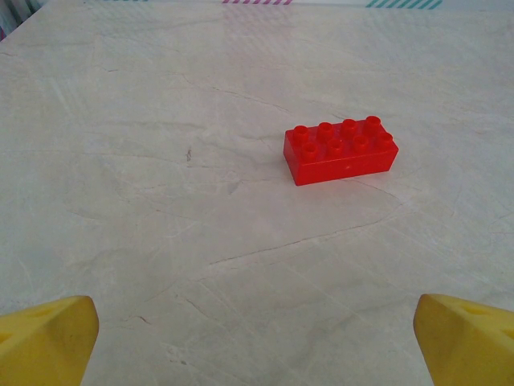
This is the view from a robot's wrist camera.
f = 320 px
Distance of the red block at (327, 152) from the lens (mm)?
Roughly 189 mm

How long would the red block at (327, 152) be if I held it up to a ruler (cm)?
Roughly 7 cm

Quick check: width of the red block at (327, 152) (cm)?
Roughly 4 cm

